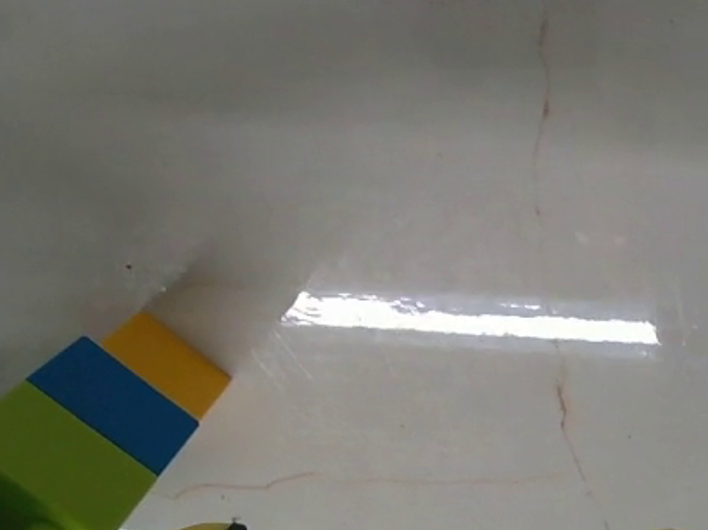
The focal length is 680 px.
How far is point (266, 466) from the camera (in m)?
0.20
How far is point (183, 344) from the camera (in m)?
0.19
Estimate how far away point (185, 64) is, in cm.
15.7
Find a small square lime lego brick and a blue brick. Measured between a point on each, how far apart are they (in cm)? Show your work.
Small square lime lego brick: at (42, 468), depth: about 14.2 cm
Blue brick: at (83, 378), depth: about 16.1 cm
Difference across the image: about 1.7 cm
Depth difference = 16.1 - 14.2 = 1.9 cm
Distance = sqrt(difference across the image^2 + depth difference^2) = sqrt(1.7^2 + 1.9^2) = 2.5 cm
